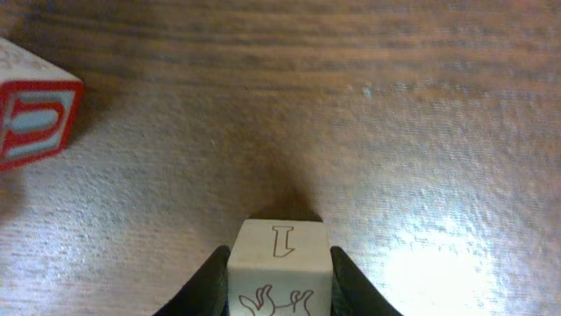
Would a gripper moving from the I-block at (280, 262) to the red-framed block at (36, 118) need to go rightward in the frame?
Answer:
no
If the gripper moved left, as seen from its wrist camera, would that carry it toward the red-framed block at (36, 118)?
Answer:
yes
